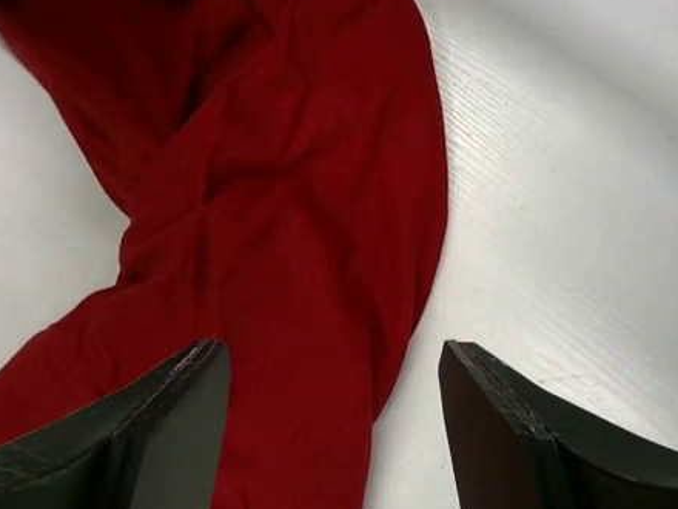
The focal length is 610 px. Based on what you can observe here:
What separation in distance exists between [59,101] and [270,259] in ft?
0.53

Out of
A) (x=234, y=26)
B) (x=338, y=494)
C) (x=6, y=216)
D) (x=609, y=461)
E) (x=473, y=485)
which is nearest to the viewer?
(x=609, y=461)

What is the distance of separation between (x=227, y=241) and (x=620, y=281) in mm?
204

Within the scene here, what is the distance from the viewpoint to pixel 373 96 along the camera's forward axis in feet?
1.08

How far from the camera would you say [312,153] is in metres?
0.33

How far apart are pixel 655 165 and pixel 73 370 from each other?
33.2cm

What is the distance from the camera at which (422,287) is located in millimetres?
319

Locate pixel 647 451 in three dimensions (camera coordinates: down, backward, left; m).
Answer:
(0.025, -0.077, -0.039)

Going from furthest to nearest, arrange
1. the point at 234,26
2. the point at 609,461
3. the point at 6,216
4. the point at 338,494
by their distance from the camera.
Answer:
the point at 6,216
the point at 234,26
the point at 338,494
the point at 609,461

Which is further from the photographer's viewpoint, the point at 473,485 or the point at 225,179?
the point at 225,179

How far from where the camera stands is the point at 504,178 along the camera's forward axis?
1.075 feet

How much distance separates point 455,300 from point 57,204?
0.24 metres

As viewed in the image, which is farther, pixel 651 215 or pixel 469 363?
pixel 651 215

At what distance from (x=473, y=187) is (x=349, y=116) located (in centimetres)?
7.8

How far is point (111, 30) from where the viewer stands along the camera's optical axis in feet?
1.10

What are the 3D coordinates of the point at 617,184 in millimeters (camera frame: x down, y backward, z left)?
(-37, -318, -145)

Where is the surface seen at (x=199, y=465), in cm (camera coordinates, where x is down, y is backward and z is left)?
(4.2, -11.9, 2.8)

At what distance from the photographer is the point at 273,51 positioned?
0.33 meters

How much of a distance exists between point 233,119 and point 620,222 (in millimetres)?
212

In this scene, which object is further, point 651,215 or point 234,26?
point 234,26

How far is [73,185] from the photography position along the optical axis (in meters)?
0.37

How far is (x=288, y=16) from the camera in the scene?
327mm

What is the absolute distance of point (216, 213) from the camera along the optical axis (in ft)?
1.03
